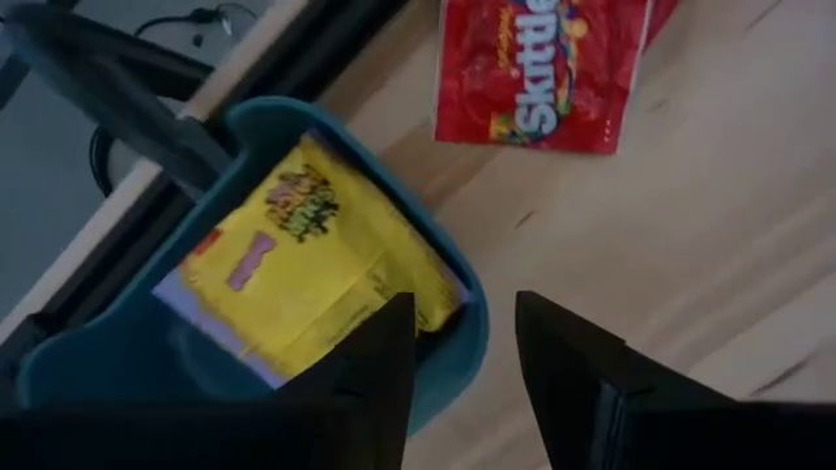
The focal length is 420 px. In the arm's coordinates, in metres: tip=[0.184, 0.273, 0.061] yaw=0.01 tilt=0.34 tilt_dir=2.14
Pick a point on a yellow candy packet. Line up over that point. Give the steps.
Yellow candy packet: pixel (307, 255)
Going straight down, the gripper lands at: (469, 288)
Gap right in the image: about -0.052 m
Gap up in the image: about 0.013 m
Image right, in the arm's axes = (cos(yaw), sin(yaw)) = (cos(0.01), sin(0.01)) = (1.000, 0.010)
Image up, in the arm's axes = (-sin(yaw), cos(yaw)) = (-0.010, 1.000)
Move = gap right * image right + gap up * image up = -0.052 * (1.000, 0.010) + 0.013 * (-0.010, 1.000) = (-0.052, 0.012) m
New position = tip + move = (0.184, 0.273) + (-0.052, 0.012) = (0.132, 0.285) m
Length of the move = sqrt((-0.052)^2 + 0.012^2) = 0.053 m
Lined up before moving (within 0.02 m)? 0.053 >= 0.02, so no
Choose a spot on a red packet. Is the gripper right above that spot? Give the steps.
Red packet: pixel (555, 65)
Going straight down, the gripper lands at: (469, 288)
Gap right in the image: about 0.029 m
Gap up in the image: about 0.077 m
Image right, in the arm's axes = (cos(yaw), sin(yaw)) = (cos(0.01), sin(0.01)) = (1.000, 0.010)
Image up, in the arm's axes = (-sin(yaw), cos(yaw)) = (-0.010, 1.000)
Move = gap right * image right + gap up * image up = 0.029 * (1.000, 0.010) + 0.077 * (-0.010, 1.000) = (0.028, 0.077) m
New position = tip + move = (0.184, 0.273) + (0.028, 0.077) = (0.212, 0.350) m
Length of the move = sqrt(0.028^2 + 0.077^2) = 0.082 m
Lined up (within 0.02 m)? 0.082 >= 0.02, so no
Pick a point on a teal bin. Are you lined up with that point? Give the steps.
Teal bin: pixel (450, 359)
Going straight down, the gripper lands at: (469, 288)
Gap right in the image: about -0.005 m
Gap up in the image: about -0.020 m
Image right, in the arm's axes = (cos(yaw), sin(yaw)) = (cos(0.01), sin(0.01)) = (1.000, 0.010)
Image up, in the arm's axes = (-sin(yaw), cos(yaw)) = (-0.010, 1.000)
Move = gap right * image right + gap up * image up = -0.005 * (1.000, 0.010) + (-0.020) * (-0.010, 1.000) = (-0.005, -0.020) m
New position = tip + move = (0.184, 0.273) + (-0.005, -0.020) = (0.179, 0.253) m
Length of the move = sqrt((-0.005)^2 + (-0.020)^2) = 0.021 m
Lined up (within 0.02 m)? 0.021 >= 0.02, so no
